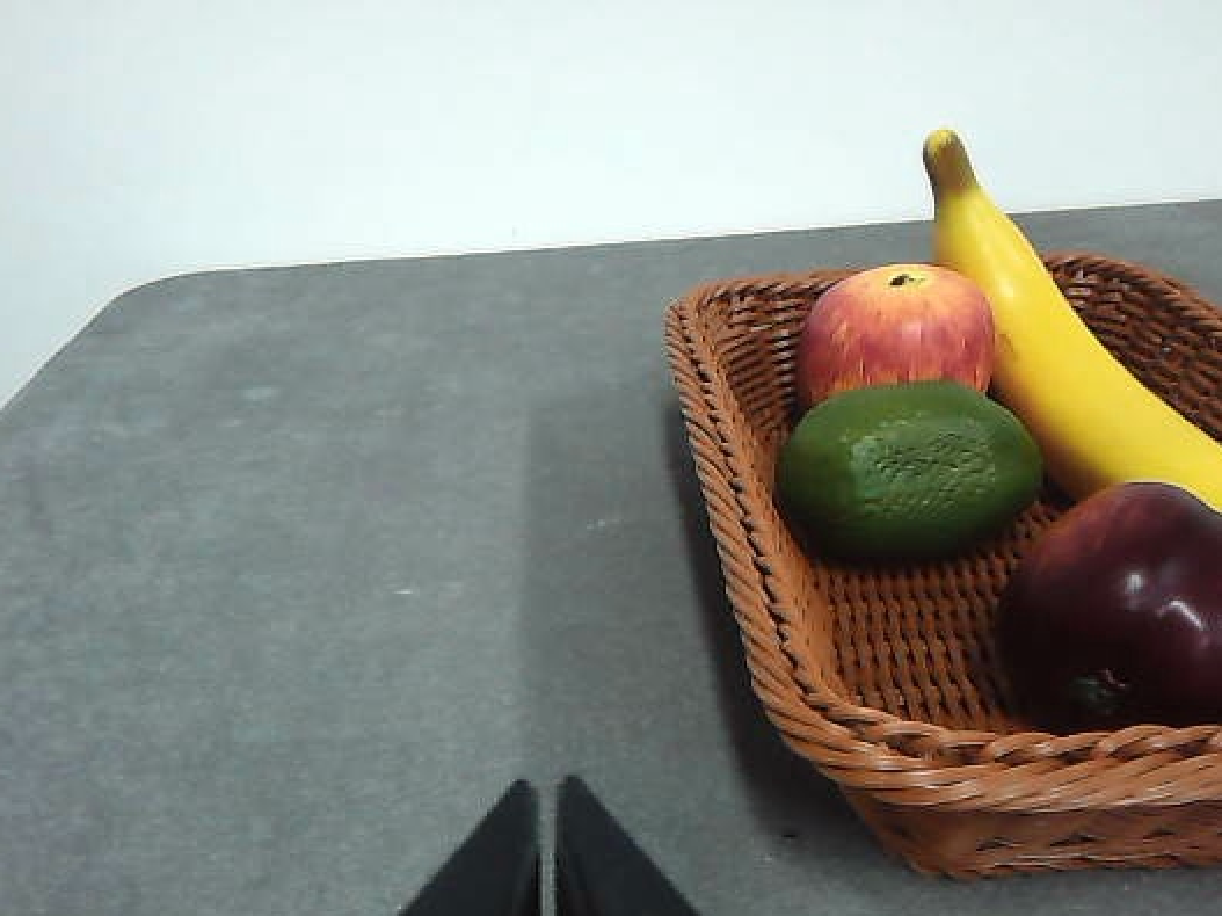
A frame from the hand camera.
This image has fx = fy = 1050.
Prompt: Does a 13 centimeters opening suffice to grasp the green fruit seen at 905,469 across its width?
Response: Yes

